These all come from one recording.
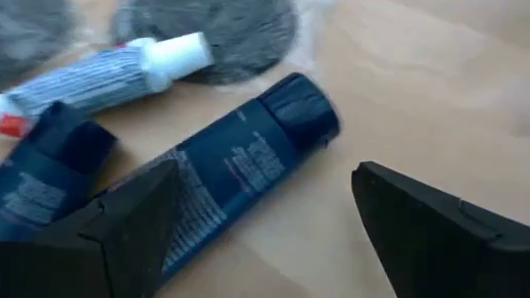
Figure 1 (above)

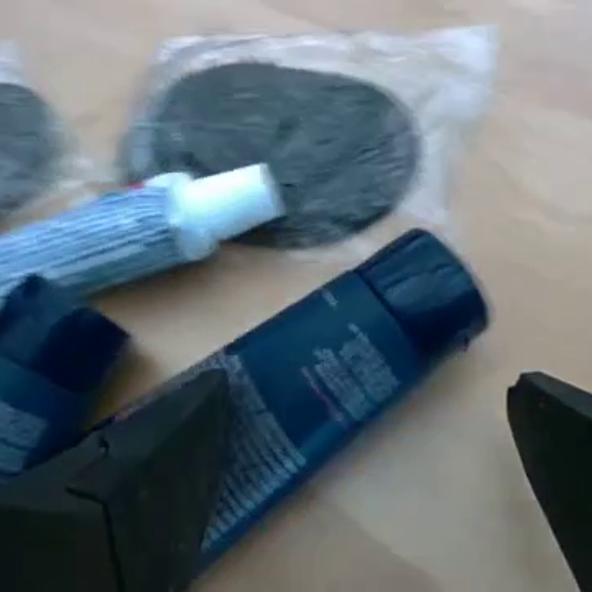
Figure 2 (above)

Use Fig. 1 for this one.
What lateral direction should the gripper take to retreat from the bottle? right
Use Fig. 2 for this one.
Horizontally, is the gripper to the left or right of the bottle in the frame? right
